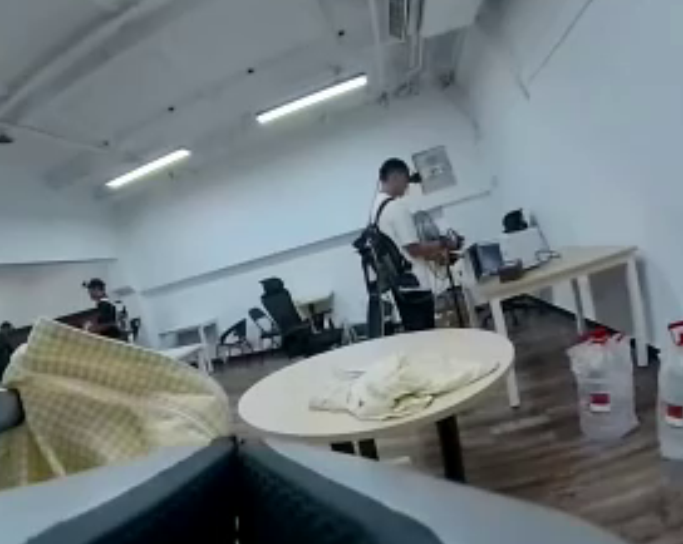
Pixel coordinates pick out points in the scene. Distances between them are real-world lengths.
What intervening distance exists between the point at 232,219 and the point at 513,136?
4.12 m

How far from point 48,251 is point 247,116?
3.61 m

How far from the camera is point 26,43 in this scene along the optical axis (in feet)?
7.35

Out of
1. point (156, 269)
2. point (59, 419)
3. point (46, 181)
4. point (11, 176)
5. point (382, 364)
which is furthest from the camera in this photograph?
point (156, 269)

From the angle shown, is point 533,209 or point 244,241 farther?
point 244,241

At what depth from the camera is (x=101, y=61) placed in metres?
2.69

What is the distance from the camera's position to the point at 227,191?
5.76m

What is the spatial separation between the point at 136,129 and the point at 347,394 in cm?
476.9

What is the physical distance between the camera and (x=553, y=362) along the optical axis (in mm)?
3047

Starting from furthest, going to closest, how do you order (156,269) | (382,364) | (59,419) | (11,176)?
1. (156,269)
2. (11,176)
3. (382,364)
4. (59,419)

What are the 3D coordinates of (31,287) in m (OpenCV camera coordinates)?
(-5.360, 0.350, 5.132)

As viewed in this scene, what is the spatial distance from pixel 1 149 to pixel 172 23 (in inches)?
116.44

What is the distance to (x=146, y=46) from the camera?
2.77 metres

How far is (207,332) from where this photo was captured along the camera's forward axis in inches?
237.33

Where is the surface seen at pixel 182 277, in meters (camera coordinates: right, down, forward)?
(-2.663, 0.109, 5.944)

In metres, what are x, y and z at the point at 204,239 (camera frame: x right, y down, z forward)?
(-2.220, -0.530, 5.855)

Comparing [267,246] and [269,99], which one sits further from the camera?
[267,246]

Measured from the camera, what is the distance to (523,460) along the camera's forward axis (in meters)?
1.90

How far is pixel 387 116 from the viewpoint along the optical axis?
5.48 m

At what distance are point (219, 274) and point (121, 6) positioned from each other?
4284 mm

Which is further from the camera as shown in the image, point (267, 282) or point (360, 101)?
point (360, 101)

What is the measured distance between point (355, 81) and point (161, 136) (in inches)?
112.49

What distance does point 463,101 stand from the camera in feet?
17.60
